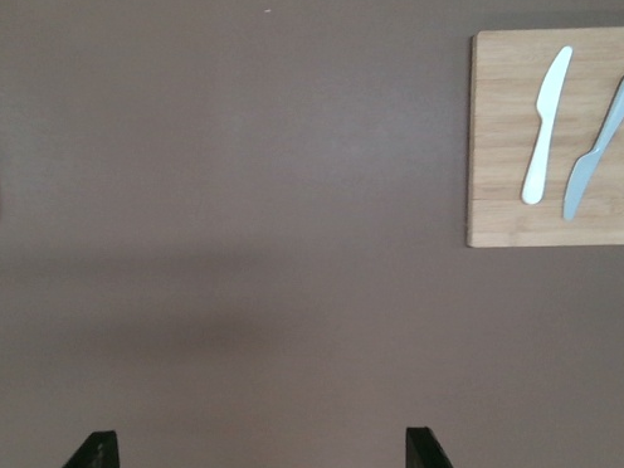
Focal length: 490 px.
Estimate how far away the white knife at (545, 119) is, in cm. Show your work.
Real size ≈ 16.6 cm
Edge pixels: (528, 202), (559, 52)
Size in pixels = √((559 - 528)² + (202 - 52)²) = 153 px
Depth = focal length × real size / size in pixels = 490 × 16.6 / 153 = 53.2 cm
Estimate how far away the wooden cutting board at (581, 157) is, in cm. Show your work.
Real size ≈ 23.8 cm
Edge pixels: (581, 29), (581, 244)
Size in pixels = 244 - 29 = 215 px
Depth = focal length × real size / size in pixels = 490 × 23.8 / 215 = 54.2 cm
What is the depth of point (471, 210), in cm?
56.0
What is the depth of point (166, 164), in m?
0.564
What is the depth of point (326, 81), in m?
0.549
